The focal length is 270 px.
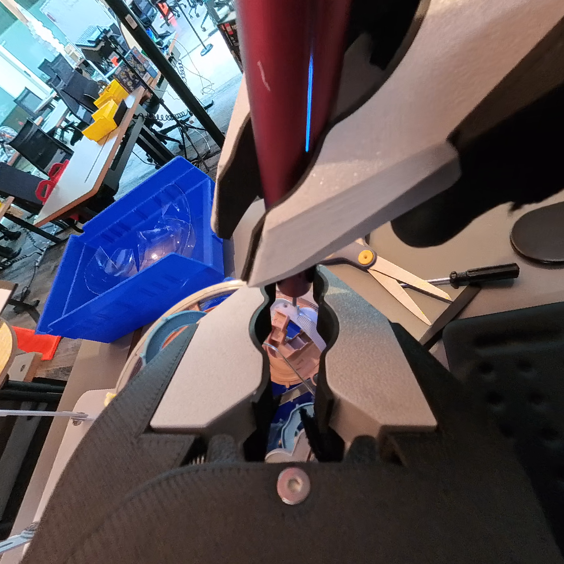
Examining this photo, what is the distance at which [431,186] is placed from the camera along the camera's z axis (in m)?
0.055

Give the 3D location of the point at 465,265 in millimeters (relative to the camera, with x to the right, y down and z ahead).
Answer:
(177, -15, 252)

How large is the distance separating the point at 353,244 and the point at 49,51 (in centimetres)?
745.5

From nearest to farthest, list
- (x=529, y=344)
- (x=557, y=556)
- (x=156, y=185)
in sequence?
(x=557, y=556) < (x=529, y=344) < (x=156, y=185)

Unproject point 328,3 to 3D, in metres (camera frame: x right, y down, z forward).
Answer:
(0.008, -0.047, 0.049)

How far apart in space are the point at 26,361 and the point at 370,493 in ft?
6.027

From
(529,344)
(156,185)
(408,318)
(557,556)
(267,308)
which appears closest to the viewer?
(557,556)

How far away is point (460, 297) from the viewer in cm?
23.9

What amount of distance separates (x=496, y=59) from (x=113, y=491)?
101 millimetres

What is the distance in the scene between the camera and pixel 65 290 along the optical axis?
481mm

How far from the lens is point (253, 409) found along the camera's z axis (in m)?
0.068

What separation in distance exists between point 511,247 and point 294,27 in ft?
0.931

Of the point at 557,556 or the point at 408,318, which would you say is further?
the point at 408,318

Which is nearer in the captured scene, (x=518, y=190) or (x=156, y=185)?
(x=518, y=190)

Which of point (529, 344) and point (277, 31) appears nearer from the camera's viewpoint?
point (277, 31)

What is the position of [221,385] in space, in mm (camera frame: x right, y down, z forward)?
(-16, 28, 71)

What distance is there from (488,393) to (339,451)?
11.8 centimetres

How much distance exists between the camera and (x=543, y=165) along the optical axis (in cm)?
5.0

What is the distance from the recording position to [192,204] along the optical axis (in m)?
0.506

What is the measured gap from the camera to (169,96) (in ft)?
12.201

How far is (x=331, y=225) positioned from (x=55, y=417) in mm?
623

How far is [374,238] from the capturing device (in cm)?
31.8

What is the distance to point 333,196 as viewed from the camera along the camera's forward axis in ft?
0.202
